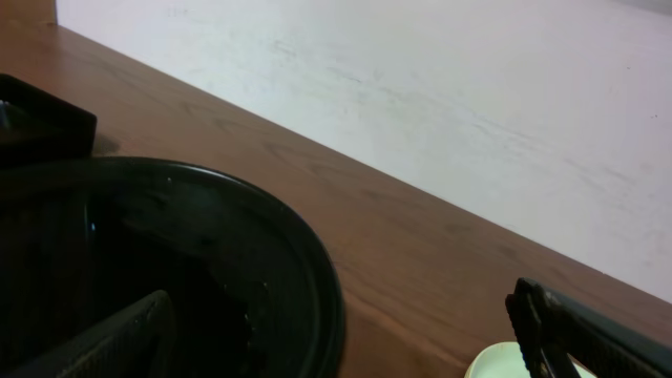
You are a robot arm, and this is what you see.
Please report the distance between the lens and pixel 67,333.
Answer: The camera is 0.235 meters from pixel 67,333.
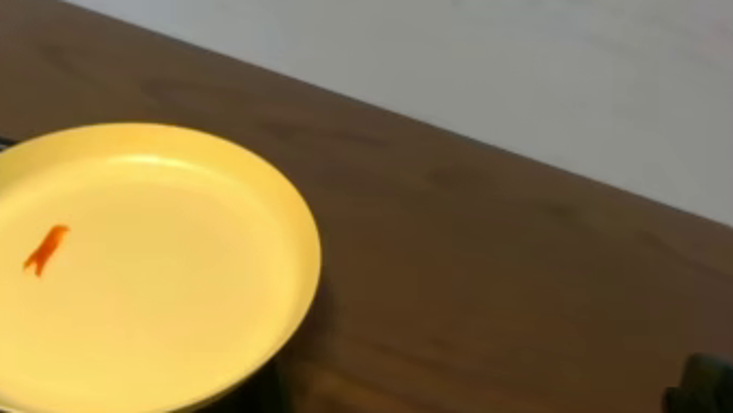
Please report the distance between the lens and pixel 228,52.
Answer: The camera is 0.616 meters from pixel 228,52.
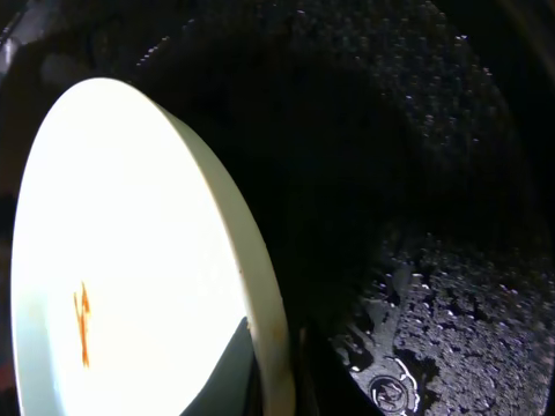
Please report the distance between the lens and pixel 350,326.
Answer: The camera is 0.143 meters from pixel 350,326.
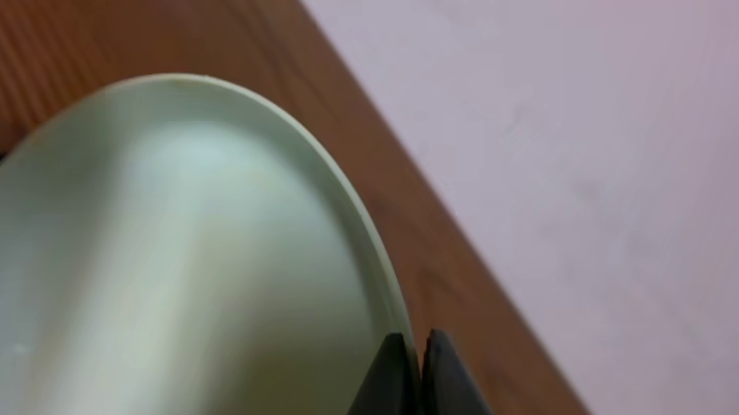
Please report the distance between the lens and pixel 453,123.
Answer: The camera is 0.502 meters from pixel 453,123.
